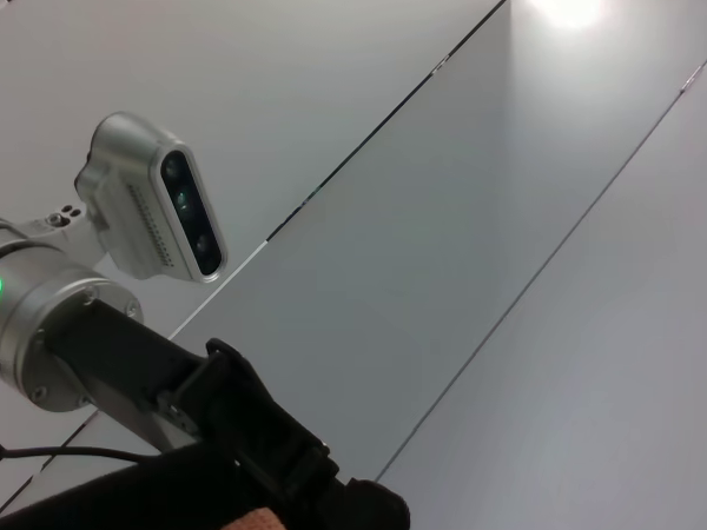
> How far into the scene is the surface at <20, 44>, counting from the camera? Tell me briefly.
Looks like 77.9 cm.
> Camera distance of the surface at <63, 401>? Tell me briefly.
Roughly 29.8 cm.
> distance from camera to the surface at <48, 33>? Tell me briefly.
It's 79.4 cm away.
